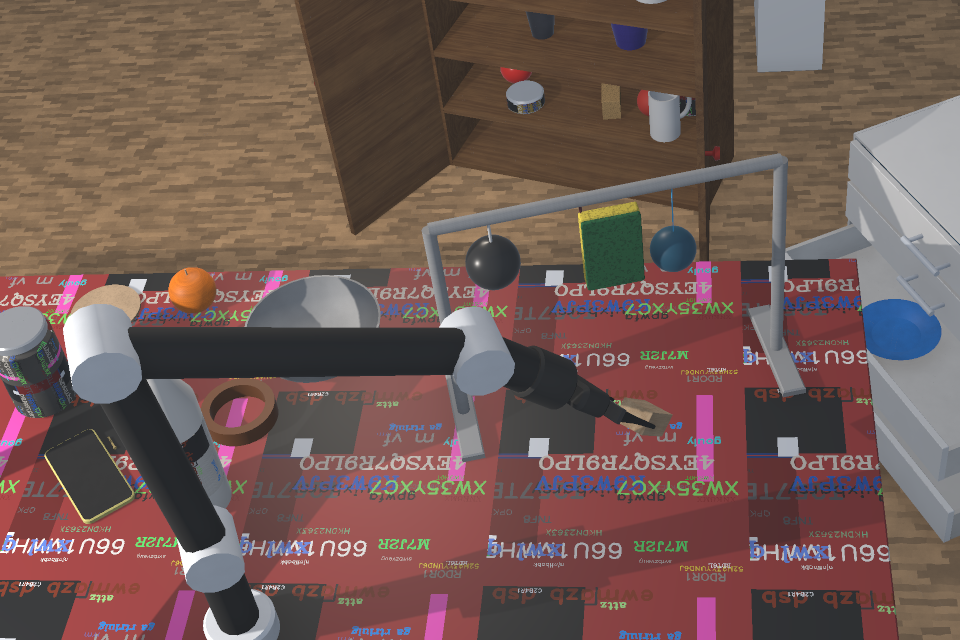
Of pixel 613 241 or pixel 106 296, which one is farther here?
pixel 106 296

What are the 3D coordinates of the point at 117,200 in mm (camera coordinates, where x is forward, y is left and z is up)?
(3558, 862, 284)

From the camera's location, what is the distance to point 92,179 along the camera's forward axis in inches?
142.85

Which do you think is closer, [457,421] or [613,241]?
[613,241]

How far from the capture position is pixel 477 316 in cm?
159.5

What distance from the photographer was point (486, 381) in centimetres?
158.5

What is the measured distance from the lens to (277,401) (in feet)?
6.689

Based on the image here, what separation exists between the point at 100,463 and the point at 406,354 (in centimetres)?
63.9

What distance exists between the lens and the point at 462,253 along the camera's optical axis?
3278mm

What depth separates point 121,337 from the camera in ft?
4.621

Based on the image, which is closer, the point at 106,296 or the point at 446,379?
the point at 446,379

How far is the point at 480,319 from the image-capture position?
1593 millimetres

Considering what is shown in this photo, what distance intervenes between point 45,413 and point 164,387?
37.6 centimetres

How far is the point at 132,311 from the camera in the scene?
219.7 cm

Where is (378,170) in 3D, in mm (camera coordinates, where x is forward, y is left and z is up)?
(3320, 225, 331)

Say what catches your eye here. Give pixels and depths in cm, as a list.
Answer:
- sponge (612,245): 177.9 cm
- phone (89,476): 197.3 cm

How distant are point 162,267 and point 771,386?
1802mm

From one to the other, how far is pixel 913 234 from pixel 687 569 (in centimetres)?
103.8
